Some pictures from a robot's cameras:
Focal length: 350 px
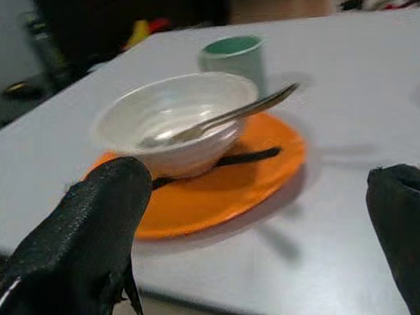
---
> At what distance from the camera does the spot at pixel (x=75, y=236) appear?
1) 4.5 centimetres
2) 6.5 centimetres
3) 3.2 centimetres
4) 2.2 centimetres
2
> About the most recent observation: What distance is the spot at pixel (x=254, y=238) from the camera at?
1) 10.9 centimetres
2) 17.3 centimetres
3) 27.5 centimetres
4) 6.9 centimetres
3
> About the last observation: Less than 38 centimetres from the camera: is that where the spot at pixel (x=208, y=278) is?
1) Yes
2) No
1
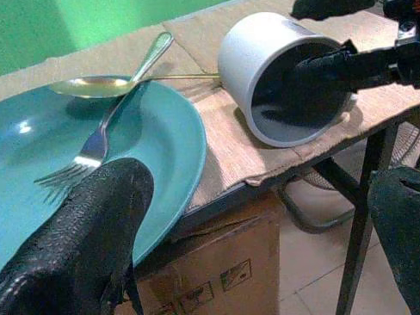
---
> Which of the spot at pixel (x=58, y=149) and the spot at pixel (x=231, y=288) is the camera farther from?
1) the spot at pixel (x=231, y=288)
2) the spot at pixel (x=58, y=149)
1
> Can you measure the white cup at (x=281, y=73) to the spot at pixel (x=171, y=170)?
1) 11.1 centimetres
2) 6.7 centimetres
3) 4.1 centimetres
1
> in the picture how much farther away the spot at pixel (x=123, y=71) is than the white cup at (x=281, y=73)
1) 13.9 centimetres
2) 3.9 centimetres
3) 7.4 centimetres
1
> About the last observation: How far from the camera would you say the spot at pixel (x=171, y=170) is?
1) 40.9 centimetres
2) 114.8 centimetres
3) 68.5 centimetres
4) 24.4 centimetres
4
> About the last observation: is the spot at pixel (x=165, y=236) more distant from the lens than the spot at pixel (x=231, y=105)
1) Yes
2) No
2
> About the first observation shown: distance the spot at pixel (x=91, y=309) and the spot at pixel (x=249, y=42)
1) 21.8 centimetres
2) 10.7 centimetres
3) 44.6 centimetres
3
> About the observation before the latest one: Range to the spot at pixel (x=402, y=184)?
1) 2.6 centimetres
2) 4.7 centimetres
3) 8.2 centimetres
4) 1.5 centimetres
3
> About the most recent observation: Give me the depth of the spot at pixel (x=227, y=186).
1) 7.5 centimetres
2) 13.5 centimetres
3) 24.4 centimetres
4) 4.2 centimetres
3
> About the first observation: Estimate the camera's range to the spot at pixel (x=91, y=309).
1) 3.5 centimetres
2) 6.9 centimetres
2
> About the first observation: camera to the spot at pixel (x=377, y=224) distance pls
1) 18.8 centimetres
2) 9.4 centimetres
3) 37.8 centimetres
2
